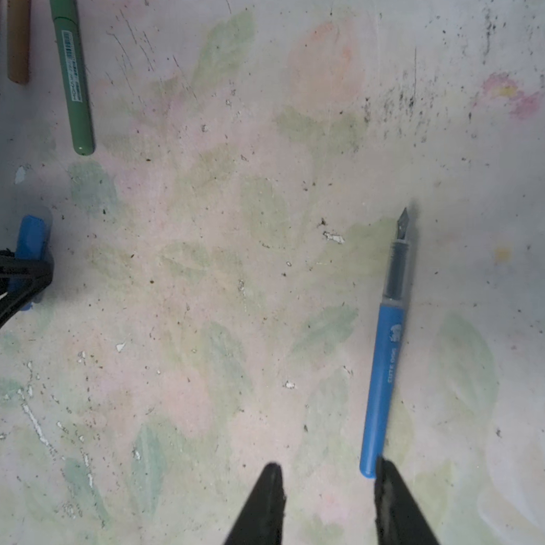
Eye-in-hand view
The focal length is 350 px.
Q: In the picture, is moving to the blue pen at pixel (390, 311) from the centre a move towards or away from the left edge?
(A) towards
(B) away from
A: (B)
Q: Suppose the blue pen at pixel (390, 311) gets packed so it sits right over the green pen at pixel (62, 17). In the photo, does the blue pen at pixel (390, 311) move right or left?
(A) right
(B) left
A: (B)
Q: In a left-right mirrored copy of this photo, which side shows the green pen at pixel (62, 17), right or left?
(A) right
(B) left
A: (A)
